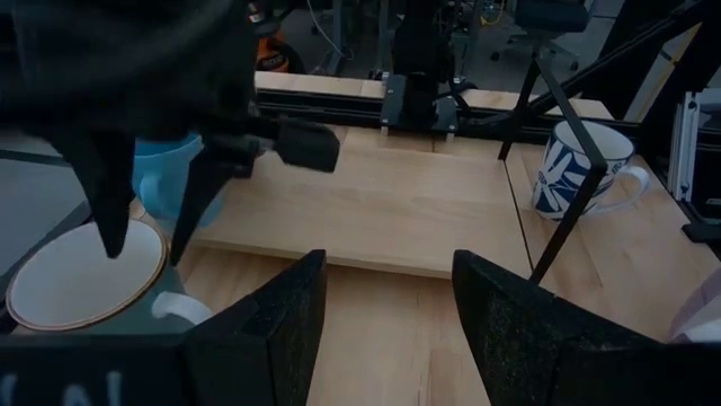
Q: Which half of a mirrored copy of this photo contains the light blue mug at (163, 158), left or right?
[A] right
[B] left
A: A
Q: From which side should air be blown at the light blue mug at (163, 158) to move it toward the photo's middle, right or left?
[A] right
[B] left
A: B
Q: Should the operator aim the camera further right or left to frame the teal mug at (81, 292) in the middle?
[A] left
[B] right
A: A
